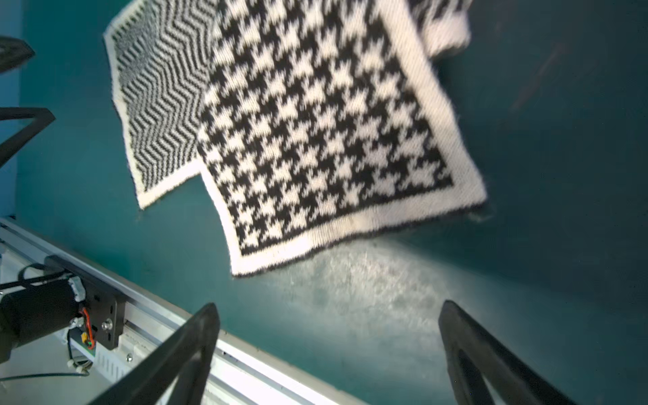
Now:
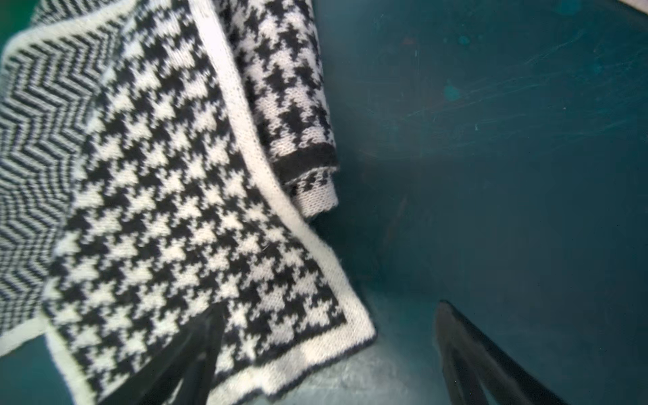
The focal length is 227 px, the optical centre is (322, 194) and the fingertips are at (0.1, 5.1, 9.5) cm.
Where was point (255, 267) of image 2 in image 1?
[361, 127]
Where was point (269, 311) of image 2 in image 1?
[373, 166]
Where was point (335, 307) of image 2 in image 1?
[442, 170]
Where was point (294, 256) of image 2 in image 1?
[403, 115]
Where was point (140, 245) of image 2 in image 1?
[262, 102]
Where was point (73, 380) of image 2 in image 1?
[219, 205]
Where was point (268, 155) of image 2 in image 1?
out of view
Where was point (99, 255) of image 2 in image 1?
[233, 108]
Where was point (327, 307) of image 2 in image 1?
[433, 169]
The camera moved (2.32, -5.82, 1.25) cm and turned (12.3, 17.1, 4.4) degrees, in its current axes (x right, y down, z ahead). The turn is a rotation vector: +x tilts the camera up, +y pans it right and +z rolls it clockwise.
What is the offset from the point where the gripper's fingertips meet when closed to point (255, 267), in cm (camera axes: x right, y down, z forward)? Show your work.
Match in image 1: (361, 127)
Lens distortion: small, but non-square pixels can throw off triangulation
Depth by eye ≈ 16.2 cm
Right of the camera ≈ -4.8 cm
Down from the camera ≈ 4.9 cm
From the fingertips = (right, down, depth) - fingertips = (-4.8, 4.9, 16.2) - (0.1, 5.1, 9.5) = (-4.9, -0.2, 6.7) cm
Between the fingers? no
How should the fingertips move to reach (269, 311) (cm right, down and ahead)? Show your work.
Match in image 1: (373, 166)
Lens distortion: small, but non-square pixels can throw off triangulation
Depth by eye ≈ 15.6 cm
Right of the camera ≈ -3.7 cm
Down from the camera ≈ 7.5 cm
From the fingertips = (right, down, depth) - fingertips = (-3.7, 7.5, 15.6) - (0.1, 5.1, 9.5) = (-3.8, 2.4, 6.1) cm
Between the fingers? no
